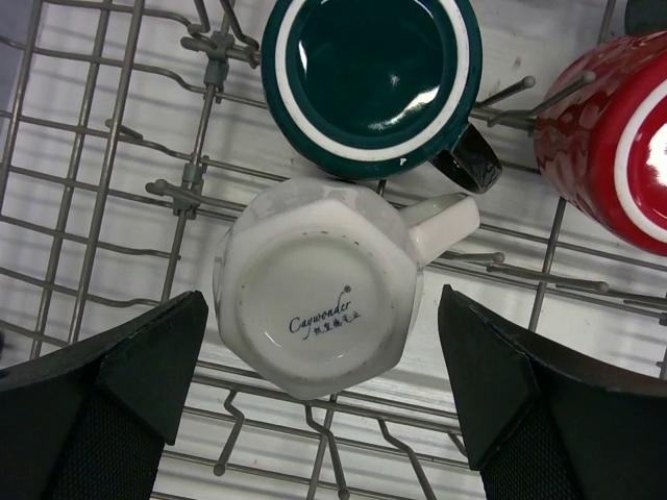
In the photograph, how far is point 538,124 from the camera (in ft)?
0.697

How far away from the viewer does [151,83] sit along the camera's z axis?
263 mm

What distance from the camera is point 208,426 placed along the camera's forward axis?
10.34 inches

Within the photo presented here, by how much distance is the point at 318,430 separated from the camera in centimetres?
25.9

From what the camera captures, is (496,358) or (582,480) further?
(496,358)

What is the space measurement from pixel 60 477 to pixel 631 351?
1.078ft

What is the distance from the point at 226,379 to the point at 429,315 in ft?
0.461

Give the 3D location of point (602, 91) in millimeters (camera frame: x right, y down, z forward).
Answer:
(98, -61, 150)

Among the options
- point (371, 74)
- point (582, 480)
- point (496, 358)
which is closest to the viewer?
point (582, 480)

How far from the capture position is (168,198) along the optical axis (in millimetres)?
265

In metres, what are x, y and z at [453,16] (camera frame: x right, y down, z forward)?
(0.039, -0.081, 0.137)

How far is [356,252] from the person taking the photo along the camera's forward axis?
119 mm

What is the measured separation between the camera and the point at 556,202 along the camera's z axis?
270 millimetres

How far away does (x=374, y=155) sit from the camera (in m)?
0.149

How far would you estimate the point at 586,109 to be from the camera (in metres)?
0.157

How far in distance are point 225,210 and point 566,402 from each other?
9.05 inches

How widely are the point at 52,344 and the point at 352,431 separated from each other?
195 mm

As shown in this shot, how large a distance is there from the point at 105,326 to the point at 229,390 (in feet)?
0.304

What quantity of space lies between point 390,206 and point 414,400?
0.571 ft

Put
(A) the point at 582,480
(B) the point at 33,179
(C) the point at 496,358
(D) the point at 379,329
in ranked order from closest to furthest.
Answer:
(A) the point at 582,480, (C) the point at 496,358, (D) the point at 379,329, (B) the point at 33,179

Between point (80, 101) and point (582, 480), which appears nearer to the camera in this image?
point (582, 480)

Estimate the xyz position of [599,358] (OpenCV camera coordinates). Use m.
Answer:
(0.181, 0.074, 0.280)

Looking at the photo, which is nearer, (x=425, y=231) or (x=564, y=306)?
(x=425, y=231)
